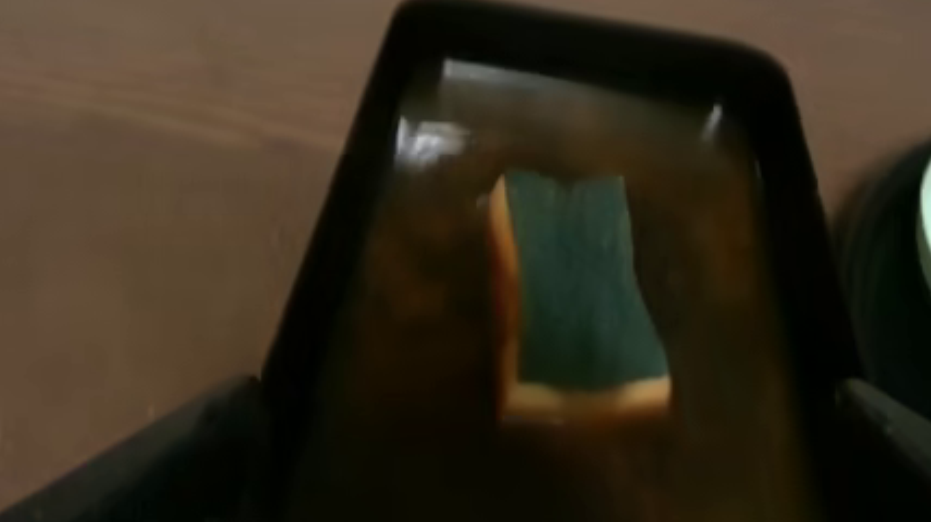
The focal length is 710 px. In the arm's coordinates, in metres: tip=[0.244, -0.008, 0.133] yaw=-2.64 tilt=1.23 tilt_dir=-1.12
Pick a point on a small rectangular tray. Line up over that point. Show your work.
Small rectangular tray: pixel (401, 470)
Spot straight below the gripper: below the picture
Error right in the picture ≈ -0.022 m
Error up in the picture ≈ 0.042 m
Picture right, in the arm's axes = (cos(yaw), sin(yaw)) = (cos(-2.64), sin(-2.64)) = (-0.877, -0.481)
Picture up, in the arm's axes = (-sin(yaw), cos(yaw)) = (0.481, -0.877)
Move = error right * picture right + error up * picture up = -0.022 * (-0.877, -0.481) + 0.042 * (0.481, -0.877) = (0.039, -0.026) m
Target = tip + move = (0.244, -0.008) + (0.039, -0.026) = (0.283, -0.034) m
Distance to move = sqrt(0.039^2 + (-0.026)^2) = 0.047 m
Lined up before the move (within 0.02 m)? 0.047 >= 0.02, so no
